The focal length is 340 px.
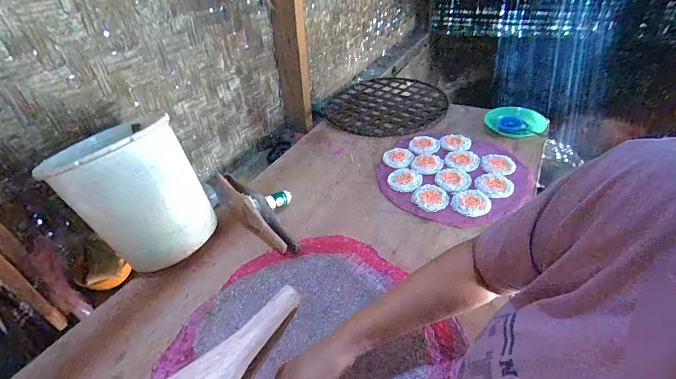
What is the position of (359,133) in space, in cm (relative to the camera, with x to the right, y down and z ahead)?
(6.6, -17.2, 104.1)

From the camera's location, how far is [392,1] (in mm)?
1674

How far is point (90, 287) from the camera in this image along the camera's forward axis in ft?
2.334

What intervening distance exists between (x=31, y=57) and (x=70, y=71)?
58mm

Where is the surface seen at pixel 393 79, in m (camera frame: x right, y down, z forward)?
(0.213, -0.421, 1.296)

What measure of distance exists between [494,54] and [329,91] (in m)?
1.302

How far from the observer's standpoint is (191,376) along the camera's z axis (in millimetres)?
321

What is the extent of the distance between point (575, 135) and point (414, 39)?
39.50 inches

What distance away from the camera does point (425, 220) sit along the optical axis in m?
0.738

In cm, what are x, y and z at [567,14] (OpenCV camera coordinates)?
(128.1, -97.5, 188.3)

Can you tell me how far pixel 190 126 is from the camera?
90.4cm

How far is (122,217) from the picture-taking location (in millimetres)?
599

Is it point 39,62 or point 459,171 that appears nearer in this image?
point 39,62

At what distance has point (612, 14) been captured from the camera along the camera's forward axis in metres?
1.818

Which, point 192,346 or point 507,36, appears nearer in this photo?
point 192,346

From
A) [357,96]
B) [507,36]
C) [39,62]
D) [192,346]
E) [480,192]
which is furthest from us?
[507,36]

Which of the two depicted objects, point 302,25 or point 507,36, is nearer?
point 302,25

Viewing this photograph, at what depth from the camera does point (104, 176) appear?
561 mm

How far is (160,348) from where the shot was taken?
53.2 centimetres

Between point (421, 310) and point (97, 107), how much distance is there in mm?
733

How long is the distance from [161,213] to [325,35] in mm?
956

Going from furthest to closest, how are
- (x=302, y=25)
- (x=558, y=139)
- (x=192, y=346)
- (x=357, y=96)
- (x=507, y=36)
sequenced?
1. (x=507, y=36)
2. (x=558, y=139)
3. (x=357, y=96)
4. (x=302, y=25)
5. (x=192, y=346)

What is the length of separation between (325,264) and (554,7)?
211.0cm
